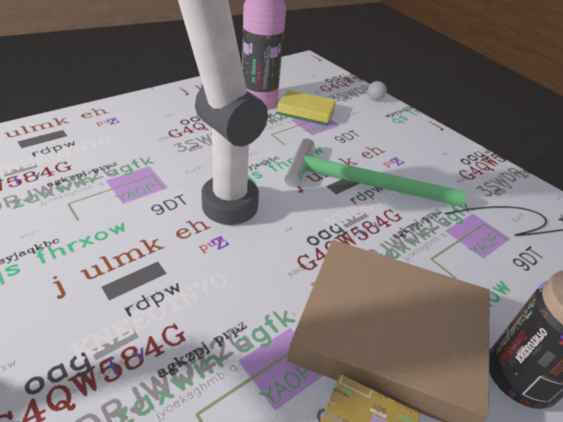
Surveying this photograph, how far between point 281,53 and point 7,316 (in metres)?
0.62

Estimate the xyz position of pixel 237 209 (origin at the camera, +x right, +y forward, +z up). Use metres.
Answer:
(-0.061, 0.605, 0.002)

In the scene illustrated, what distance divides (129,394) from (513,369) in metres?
0.39

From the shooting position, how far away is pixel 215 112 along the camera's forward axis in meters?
0.52

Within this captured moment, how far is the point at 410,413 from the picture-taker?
0.42 m

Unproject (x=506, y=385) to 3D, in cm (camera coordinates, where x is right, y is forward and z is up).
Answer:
(23.5, 45.9, -18.3)

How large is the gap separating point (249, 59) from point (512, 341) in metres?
0.63

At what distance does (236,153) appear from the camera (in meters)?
0.56

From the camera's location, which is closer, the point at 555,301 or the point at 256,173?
the point at 555,301

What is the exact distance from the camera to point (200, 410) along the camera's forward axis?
42.7cm

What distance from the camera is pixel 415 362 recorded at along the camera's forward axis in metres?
0.44

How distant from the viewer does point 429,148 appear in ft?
2.72

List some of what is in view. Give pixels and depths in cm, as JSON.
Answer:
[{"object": "hammer", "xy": [366, 177], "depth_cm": 70.9}, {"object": "sponge", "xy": [307, 107], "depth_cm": 85.4}, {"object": "ball", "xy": [377, 91], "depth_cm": 92.5}]

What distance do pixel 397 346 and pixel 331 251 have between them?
0.14 m

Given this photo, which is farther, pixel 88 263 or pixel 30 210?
pixel 30 210

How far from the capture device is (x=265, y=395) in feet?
1.46

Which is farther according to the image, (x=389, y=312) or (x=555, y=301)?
(x=389, y=312)

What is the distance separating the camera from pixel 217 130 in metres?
0.54
